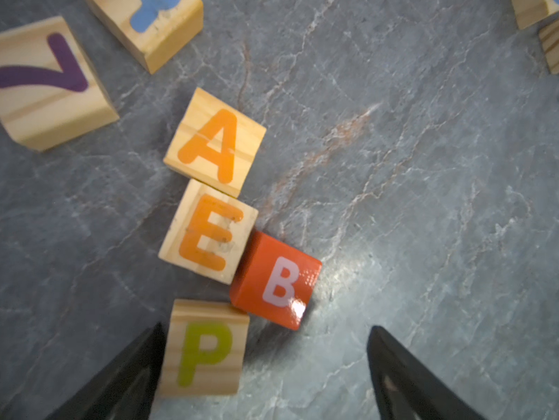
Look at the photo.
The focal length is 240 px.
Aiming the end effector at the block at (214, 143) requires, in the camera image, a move up.
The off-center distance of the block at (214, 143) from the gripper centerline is 16 mm to the left.
